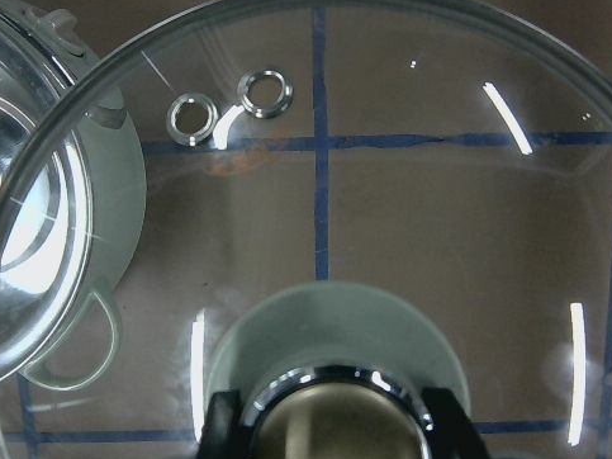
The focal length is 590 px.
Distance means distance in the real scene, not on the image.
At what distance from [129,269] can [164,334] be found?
53mm

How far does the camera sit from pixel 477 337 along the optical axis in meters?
0.47

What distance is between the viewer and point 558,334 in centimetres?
47.3

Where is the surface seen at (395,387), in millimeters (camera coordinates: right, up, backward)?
(21, -37, -140)

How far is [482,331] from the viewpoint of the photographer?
1.551 ft

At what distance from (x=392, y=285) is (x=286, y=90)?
0.565ft

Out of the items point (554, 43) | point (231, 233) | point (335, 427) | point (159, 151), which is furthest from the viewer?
point (231, 233)

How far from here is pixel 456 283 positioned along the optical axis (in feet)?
1.52

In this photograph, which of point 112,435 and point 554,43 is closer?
point 554,43

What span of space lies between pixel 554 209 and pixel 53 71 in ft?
1.19

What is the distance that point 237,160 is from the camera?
1.414 ft

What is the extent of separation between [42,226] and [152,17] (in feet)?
0.58

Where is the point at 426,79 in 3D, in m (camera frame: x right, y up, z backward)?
(0.086, 0.108, -0.419)

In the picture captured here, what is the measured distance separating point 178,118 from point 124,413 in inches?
7.98

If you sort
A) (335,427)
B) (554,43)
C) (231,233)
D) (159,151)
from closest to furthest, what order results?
1. (335,427)
2. (554,43)
3. (159,151)
4. (231,233)

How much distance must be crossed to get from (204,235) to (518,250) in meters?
0.24

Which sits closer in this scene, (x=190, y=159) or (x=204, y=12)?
(x=204, y=12)

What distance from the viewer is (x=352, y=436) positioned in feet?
0.44

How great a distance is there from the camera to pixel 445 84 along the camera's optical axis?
1.383 ft

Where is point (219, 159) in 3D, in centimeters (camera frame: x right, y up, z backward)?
(-6.3, 5.2, -42.6)

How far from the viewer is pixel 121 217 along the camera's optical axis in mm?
371

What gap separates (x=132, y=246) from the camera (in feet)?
1.33
